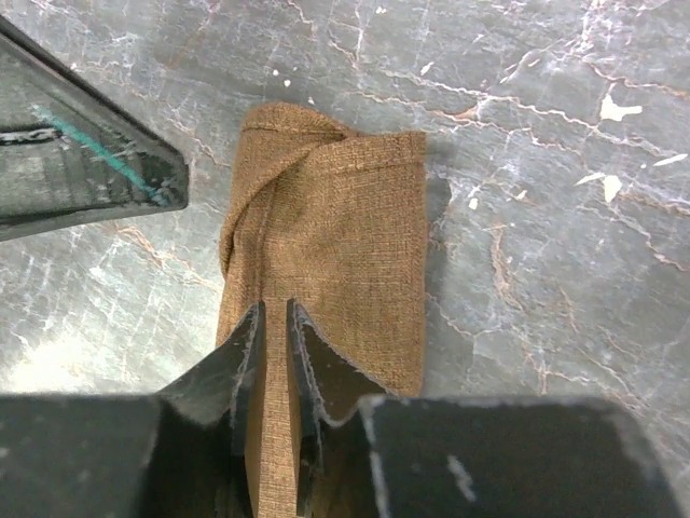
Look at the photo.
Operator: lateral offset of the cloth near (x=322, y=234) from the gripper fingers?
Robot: right by 1.7 cm
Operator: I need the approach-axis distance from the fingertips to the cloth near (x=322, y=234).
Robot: approximately 3.4 cm
